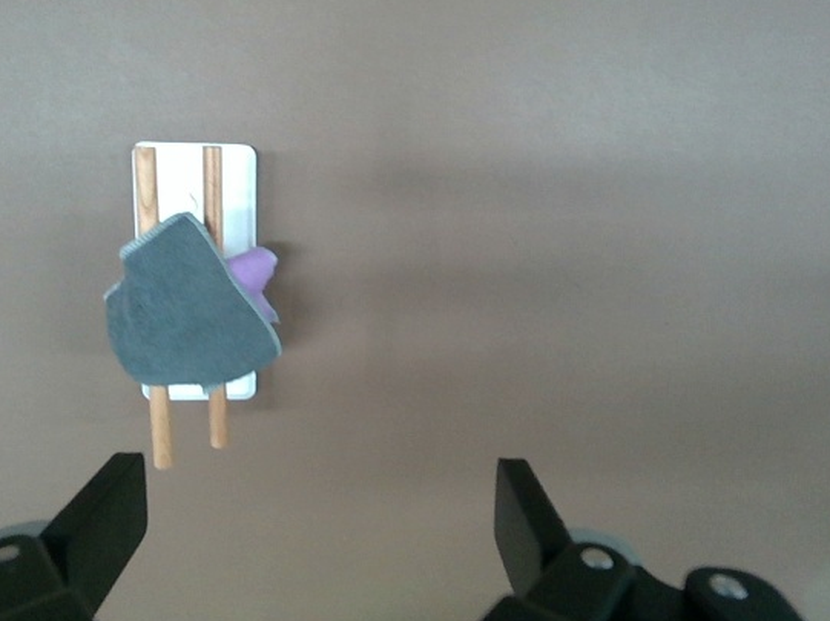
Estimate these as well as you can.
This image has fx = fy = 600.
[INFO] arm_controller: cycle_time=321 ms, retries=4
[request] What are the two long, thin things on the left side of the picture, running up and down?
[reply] Wooden sticks
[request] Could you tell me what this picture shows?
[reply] A white rectangular object, two wooden sticks, a blue-grey cloth and something purple are piled together on a plain brownish-grey surface, with black gripper fingers at the bottom edge.
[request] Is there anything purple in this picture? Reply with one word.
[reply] Yes
[request] Is the gripper going to be short of the towel seen at column 191, row 319 even after moving 640 mm in the direction it points? (Y/N)
[reply] N
[request] Would you say the towel seen at column 191, row 319 is left or right of the gripper?
[reply] left
[request] Gripper-frame vertical error to the towel seen at column 191, row 319? I need it in millimeters. Digits only. Count up as positive.
[reply] 1
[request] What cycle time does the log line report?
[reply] 321 ms
